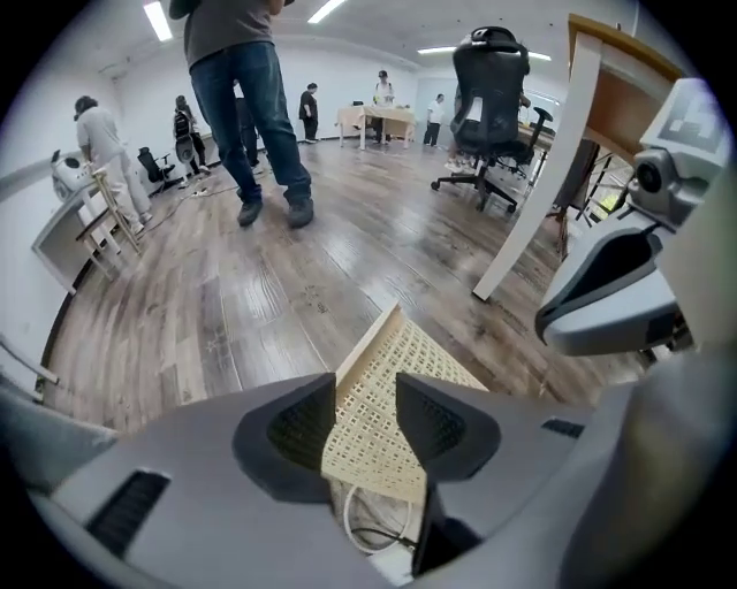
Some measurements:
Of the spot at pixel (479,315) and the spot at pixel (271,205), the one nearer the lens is the spot at pixel (479,315).
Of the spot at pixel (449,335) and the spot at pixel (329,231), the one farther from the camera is the spot at pixel (329,231).
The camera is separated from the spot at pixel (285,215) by 825 mm.
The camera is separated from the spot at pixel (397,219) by 816 mm.
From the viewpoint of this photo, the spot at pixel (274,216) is 821 mm away.
